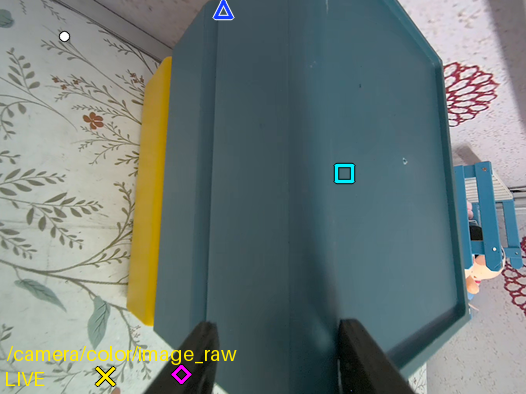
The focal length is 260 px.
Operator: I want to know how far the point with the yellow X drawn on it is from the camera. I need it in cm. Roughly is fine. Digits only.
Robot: 24
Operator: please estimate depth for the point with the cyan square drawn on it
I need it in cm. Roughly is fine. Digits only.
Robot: 11
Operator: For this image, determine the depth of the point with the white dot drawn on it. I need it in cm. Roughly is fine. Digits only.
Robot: 24
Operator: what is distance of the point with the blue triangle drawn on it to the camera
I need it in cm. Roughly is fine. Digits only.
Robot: 15
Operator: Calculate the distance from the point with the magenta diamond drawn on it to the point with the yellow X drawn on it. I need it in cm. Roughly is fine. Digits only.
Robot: 23
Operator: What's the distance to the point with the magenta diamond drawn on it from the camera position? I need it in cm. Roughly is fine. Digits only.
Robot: 7
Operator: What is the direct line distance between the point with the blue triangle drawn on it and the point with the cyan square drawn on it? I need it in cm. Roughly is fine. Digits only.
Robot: 12
